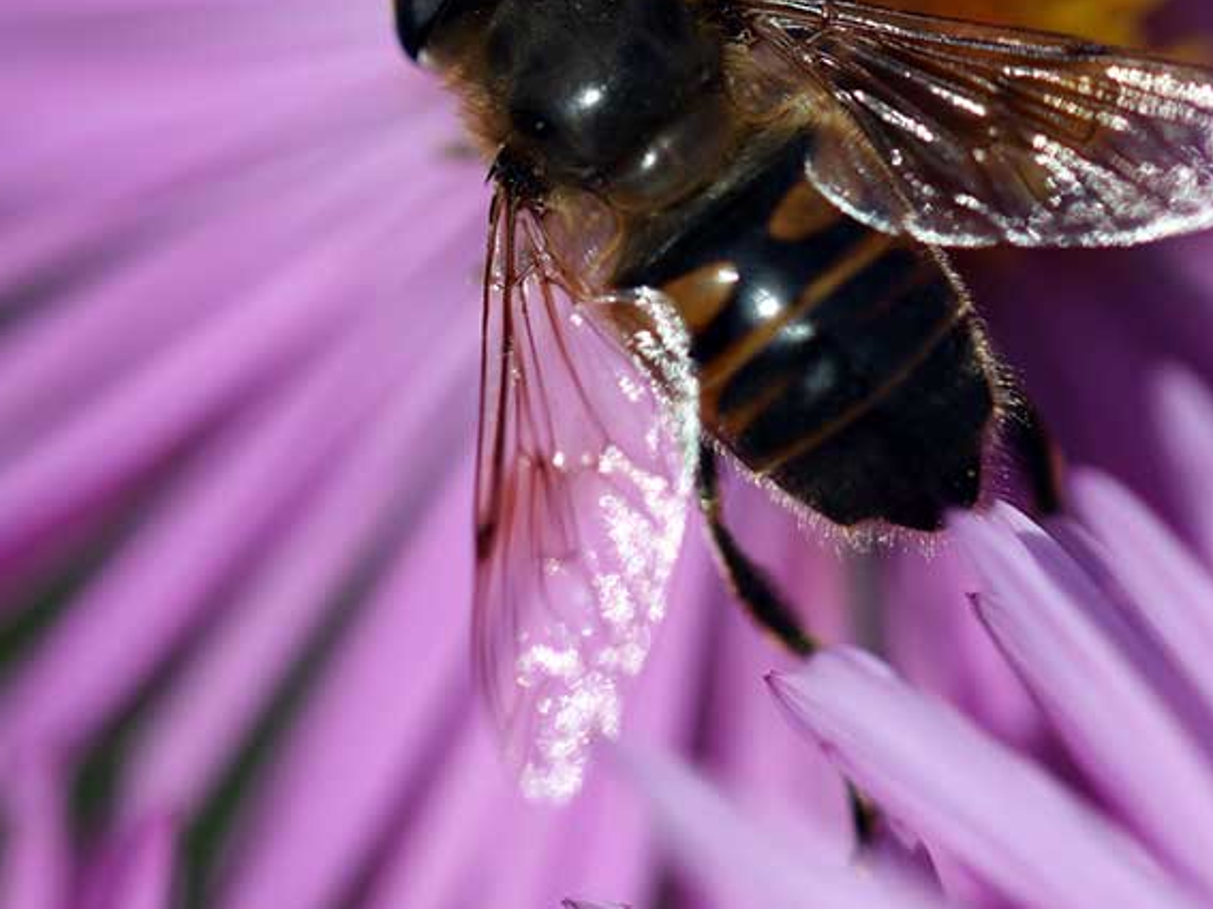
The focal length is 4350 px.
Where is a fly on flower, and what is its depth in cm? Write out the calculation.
Location: (754, 257)
Endpoints: (478, 463), (1075, 39)
Apparent span = sqrt((1075 - 478)^2 + (463 - 39)^2) = 732 px
Actual span: about 1.3 cm
Distance = focal length * actual span / apparent span = 4350 * 1.3 / 732 = 7.7 cm
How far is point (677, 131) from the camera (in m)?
0.079
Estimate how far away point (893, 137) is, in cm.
7.9
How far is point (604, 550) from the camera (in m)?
0.075
